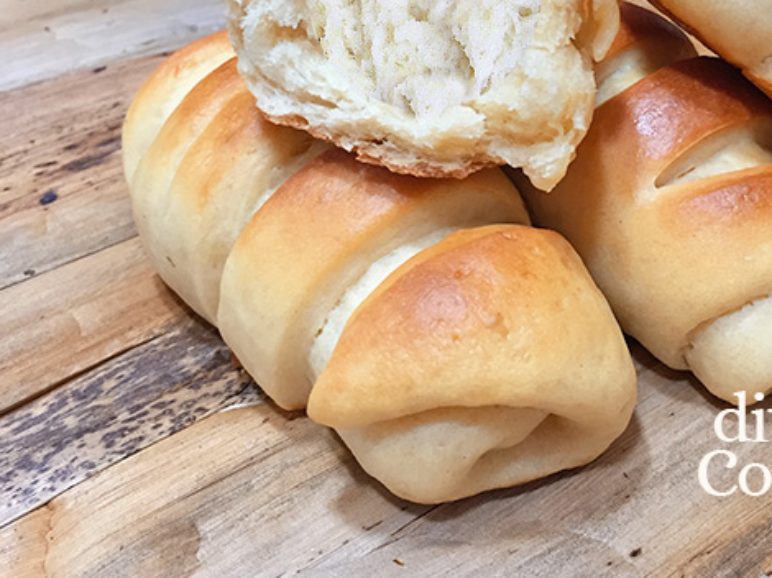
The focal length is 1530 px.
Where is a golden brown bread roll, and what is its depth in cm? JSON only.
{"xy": [375, 291], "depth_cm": 30.3}
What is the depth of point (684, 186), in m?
0.321
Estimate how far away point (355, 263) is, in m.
0.307
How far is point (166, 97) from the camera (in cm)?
35.9
